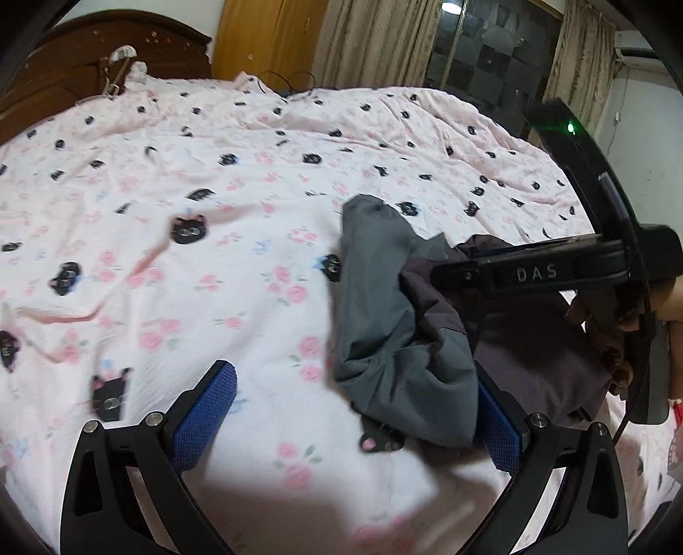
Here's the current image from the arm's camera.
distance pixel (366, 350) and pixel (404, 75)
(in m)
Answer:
Estimated: 2.008 m.
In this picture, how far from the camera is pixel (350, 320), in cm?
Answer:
12.2 cm, roughly.
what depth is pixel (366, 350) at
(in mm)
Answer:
About 120 mm.
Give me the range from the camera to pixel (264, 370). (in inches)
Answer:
Roughly 4.6 in from the viewpoint.
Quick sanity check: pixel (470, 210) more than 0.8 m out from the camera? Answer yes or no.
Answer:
No
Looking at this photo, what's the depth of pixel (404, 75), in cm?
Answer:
About 135.2 cm.
